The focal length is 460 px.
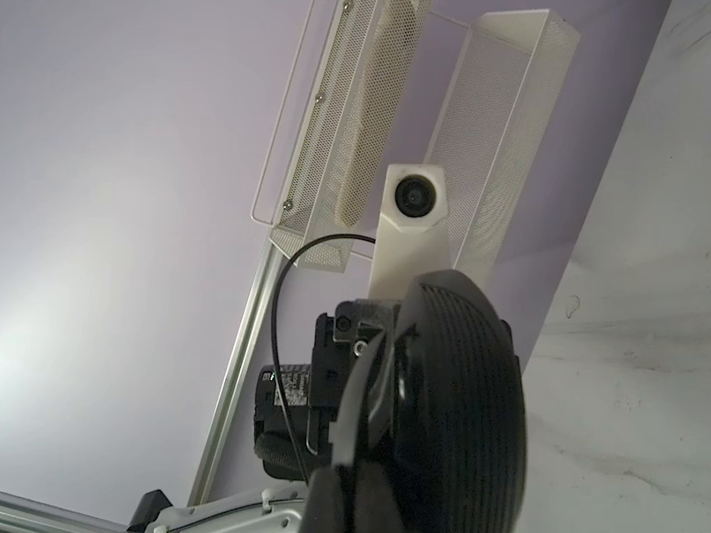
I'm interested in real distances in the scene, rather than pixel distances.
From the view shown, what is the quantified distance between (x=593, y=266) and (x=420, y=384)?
0.568 m

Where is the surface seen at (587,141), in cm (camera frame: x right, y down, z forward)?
(33.1, -16.9, 65.5)

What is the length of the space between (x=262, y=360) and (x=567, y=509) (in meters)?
0.424

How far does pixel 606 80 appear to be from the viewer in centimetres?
63.6

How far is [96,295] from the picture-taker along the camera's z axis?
2.187 ft

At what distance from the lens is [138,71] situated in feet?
1.943

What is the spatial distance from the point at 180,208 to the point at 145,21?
23.5 cm

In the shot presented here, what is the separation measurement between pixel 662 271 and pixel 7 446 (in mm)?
924

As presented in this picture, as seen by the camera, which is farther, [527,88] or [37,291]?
[37,291]

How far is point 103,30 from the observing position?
0.577 meters

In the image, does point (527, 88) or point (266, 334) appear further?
point (266, 334)

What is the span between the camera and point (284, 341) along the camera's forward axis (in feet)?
2.284

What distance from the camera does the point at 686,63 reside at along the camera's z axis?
1.703 feet

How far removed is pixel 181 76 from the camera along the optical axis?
0.596 meters

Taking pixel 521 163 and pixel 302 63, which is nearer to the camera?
pixel 521 163

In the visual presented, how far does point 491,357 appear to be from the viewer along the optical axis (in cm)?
10.3

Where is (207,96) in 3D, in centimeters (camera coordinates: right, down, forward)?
(-20.2, -21.7, 60.4)

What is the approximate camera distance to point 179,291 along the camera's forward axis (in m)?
0.671

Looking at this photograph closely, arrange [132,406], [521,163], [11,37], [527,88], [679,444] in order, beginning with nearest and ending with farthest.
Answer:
[679,444] < [527,88] < [521,163] < [11,37] < [132,406]

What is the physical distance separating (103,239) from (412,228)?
562 millimetres

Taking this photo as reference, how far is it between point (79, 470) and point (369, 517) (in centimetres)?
83.1

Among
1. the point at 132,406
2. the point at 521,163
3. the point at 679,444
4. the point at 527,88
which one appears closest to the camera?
the point at 679,444

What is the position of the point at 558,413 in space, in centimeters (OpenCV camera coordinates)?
(24.8, 16.6, 58.5)
